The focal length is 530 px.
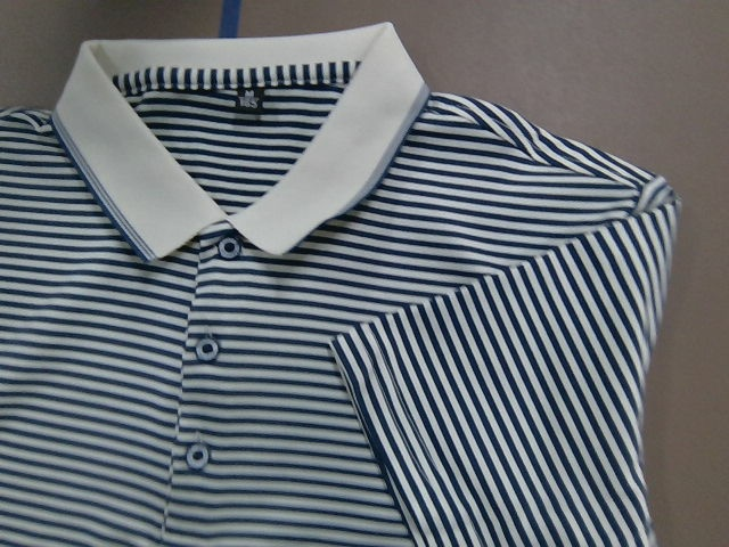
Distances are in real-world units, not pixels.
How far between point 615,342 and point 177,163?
0.743ft

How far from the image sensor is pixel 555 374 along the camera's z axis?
0.243 meters

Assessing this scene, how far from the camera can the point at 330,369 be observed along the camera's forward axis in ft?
0.812

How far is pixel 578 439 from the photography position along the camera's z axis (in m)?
0.237

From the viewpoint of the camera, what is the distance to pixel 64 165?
0.882ft

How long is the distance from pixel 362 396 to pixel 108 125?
7.28 inches

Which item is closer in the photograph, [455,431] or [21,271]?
[455,431]

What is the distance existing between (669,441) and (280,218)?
0.207 metres

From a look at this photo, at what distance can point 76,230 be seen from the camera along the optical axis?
265 mm

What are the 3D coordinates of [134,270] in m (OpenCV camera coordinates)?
(-0.114, -0.001, 0.259)

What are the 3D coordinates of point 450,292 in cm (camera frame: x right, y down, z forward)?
(4.0, 1.0, 25.0)

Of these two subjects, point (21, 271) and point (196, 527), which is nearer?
point (196, 527)

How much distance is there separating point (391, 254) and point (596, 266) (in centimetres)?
9.6

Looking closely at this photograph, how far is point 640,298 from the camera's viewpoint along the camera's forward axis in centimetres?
24.0

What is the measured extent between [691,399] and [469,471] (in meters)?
0.109

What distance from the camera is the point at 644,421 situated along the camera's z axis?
0.793 ft

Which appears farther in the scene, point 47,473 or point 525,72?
point 525,72

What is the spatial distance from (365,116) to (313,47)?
48 millimetres

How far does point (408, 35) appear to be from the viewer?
0.909ft

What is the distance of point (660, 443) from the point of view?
24.0 centimetres

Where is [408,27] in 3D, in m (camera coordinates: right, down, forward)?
(0.022, -0.129, 0.278)
